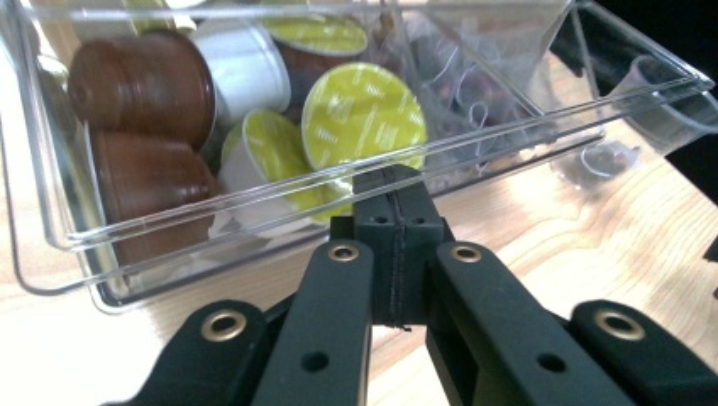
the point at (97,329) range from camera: 0.159 m
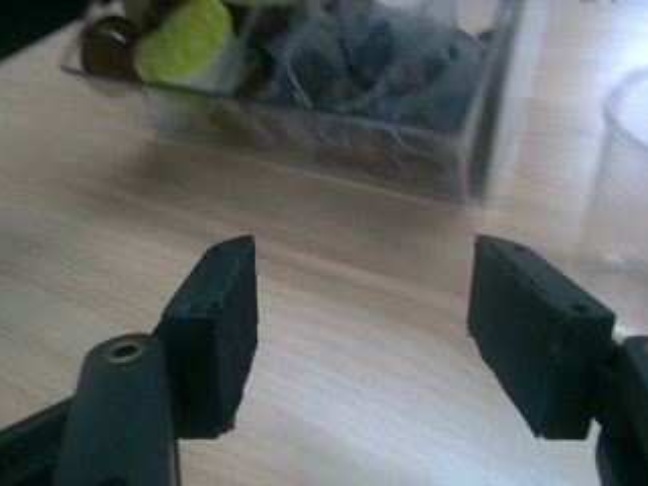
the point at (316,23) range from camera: 0.258 m
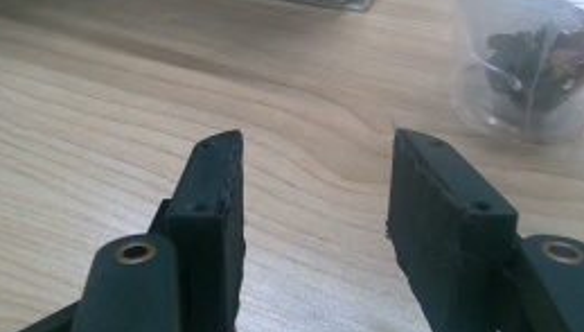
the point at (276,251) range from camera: 0.152 m
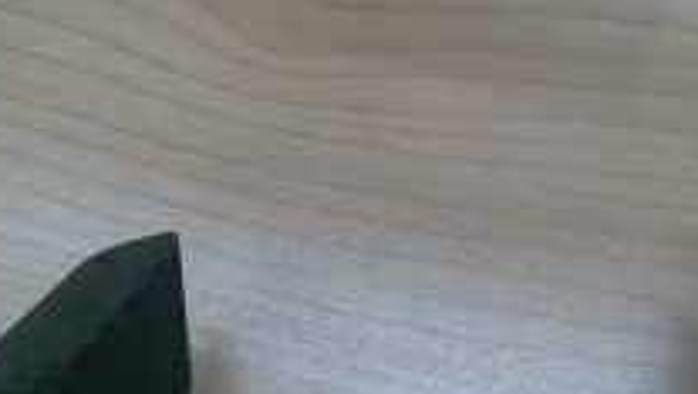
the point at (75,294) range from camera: 0.076 m
